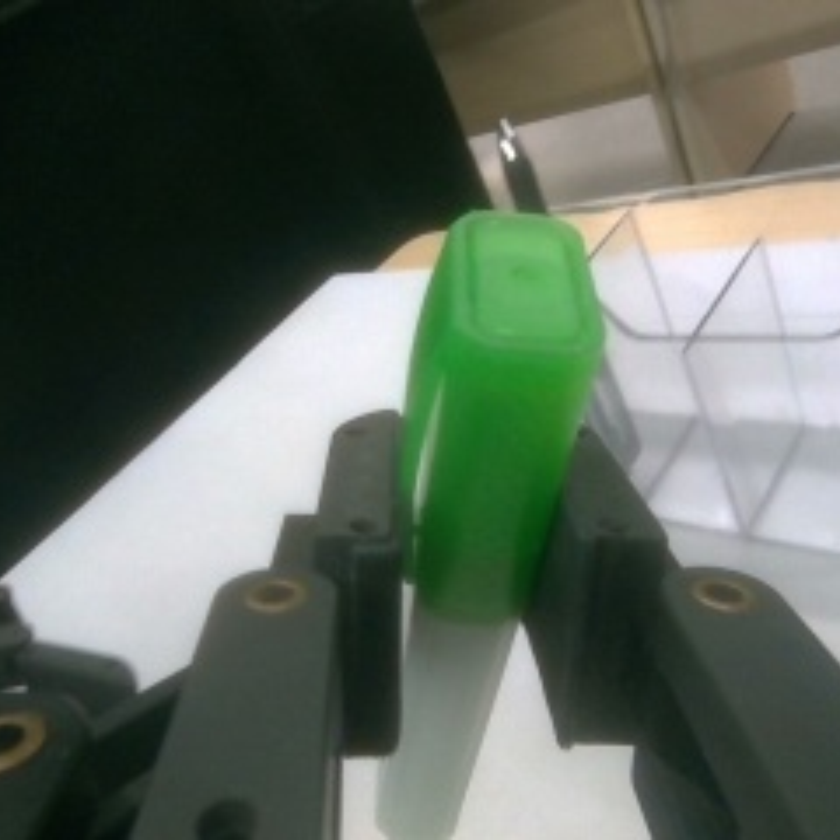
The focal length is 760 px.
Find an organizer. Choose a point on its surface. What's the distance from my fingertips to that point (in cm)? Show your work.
Where the fingertips would meet: pixel (451, 464), depth ≈ 11.2 cm
Organizer: pixel (761, 411), depth ≈ 21.1 cm
Ahead = object depth − fingertip depth = 21.1 − 11.2 = 9.9 cm
Right of the fingertips ≈ 9.4 cm
Down from the fingertips ≈ -0.9 cm
Total distance = √(ahead² + right² + down²) = √(9.9² + 9.4² + (-0.9)²) = 13.7 cm
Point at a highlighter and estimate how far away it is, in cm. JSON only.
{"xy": [509, 341], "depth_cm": 6.9}
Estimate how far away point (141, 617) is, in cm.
38.7
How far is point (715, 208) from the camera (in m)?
0.247
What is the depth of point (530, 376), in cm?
7.0
